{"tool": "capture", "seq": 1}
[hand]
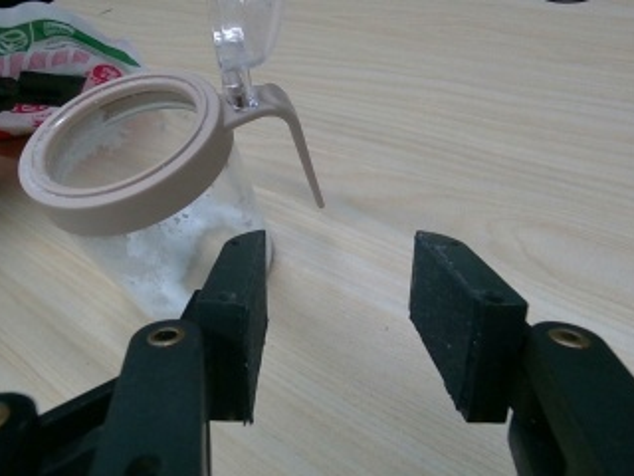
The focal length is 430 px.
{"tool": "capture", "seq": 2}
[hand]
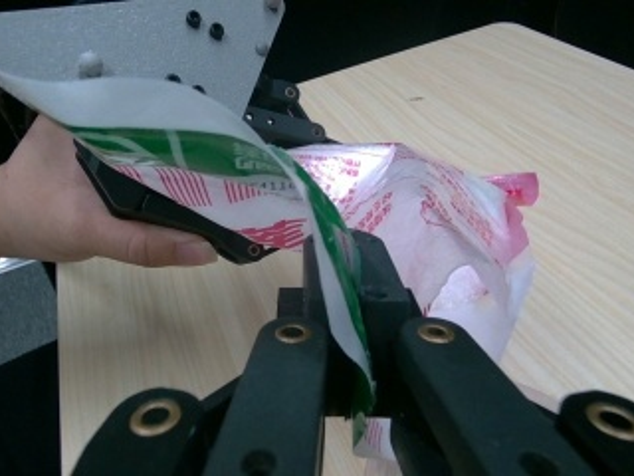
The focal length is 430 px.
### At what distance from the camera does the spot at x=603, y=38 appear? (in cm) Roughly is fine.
132

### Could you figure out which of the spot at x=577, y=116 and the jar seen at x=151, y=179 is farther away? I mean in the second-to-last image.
spot at x=577, y=116

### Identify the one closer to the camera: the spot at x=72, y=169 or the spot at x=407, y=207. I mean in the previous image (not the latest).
spot at x=72, y=169

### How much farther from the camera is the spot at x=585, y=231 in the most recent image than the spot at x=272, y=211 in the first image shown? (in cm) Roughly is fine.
7

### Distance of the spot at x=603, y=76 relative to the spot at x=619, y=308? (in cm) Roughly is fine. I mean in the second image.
31

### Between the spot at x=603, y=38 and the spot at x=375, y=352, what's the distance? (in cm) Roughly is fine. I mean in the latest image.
163

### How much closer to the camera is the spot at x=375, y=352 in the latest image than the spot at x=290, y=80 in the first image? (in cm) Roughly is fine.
25

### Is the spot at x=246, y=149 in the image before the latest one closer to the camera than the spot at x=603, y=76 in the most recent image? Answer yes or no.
Yes.

